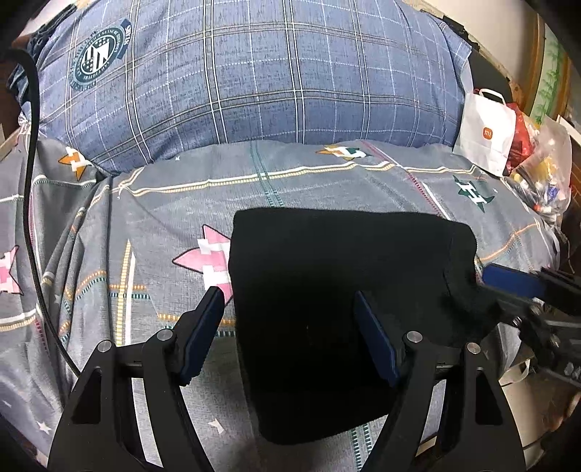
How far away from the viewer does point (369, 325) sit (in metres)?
0.091

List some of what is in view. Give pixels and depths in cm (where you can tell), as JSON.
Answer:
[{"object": "black cable", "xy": [28, 181]}, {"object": "white paper bag", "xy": [485, 134]}, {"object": "black pants", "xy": [338, 291], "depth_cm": 13.4}, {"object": "grey patterned bedsheet", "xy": [327, 185], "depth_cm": 28.5}, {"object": "large blue plaid pillow", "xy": [254, 73], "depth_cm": 32.6}]

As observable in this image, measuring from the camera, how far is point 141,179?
306 mm

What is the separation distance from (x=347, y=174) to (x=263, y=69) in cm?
25.5

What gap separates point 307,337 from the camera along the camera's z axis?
0.116 meters

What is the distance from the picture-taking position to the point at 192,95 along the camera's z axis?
1.028 feet

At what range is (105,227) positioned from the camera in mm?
218

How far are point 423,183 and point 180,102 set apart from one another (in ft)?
1.447

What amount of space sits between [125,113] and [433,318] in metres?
0.516

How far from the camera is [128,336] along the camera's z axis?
142mm

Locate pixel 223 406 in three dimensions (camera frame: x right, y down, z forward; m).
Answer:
(-0.045, 0.119, 0.118)

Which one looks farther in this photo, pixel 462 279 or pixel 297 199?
pixel 297 199

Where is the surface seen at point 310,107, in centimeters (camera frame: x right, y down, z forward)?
(4.4, -25.8, 39.1)

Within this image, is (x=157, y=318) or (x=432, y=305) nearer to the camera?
(x=432, y=305)

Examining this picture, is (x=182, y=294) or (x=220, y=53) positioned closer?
(x=182, y=294)

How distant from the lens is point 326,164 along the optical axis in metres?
0.329

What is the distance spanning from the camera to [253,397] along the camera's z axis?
0.096 metres

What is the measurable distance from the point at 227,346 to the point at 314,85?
1.469 feet
